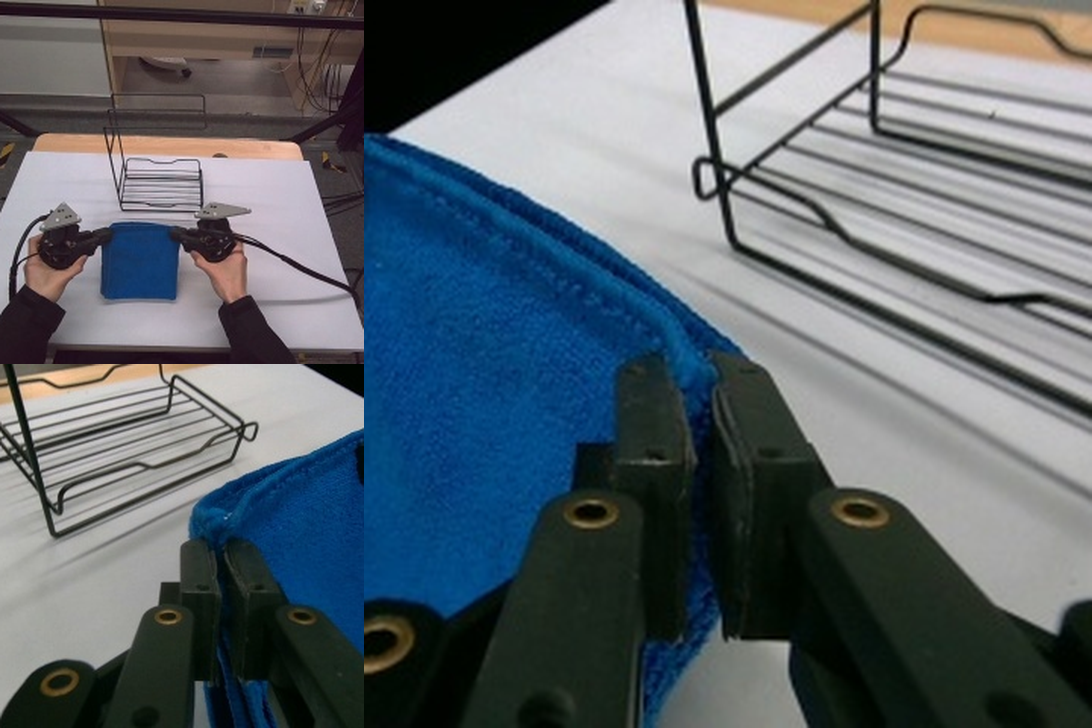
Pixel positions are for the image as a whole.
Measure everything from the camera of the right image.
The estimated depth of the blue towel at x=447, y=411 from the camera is 14.3 centimetres.
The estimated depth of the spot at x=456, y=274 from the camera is 14.5 centimetres.
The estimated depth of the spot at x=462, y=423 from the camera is 13.9 centimetres.
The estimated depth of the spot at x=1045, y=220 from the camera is 28.6 centimetres.
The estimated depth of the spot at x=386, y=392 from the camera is 15.1 centimetres.
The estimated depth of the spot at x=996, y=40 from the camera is 42.1 centimetres.
